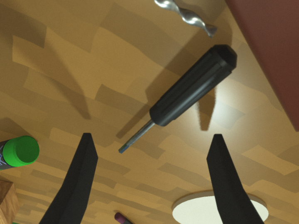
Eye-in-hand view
Can you estimate how far point (126, 110) is from the coaster at (207, 209)? (in centimetres) Number only. 13.1
Looking at this photo, what's the depth of the screwdriver at (190, 88)? (in centimetres) Number only. 8.6
Tell which is farther away: point (218, 103) or the coaster at (207, 209). coaster at (207, 209)
Which is farther away in this picture, point (23, 196) or point (68, 142)? point (23, 196)
Estimate the true distance between the screwdriver at (190, 88) and point (85, 17). (in centimetres) Number only. 5.0
Estimate depth: point (56, 26). (in centimetres) Number only. 8.5
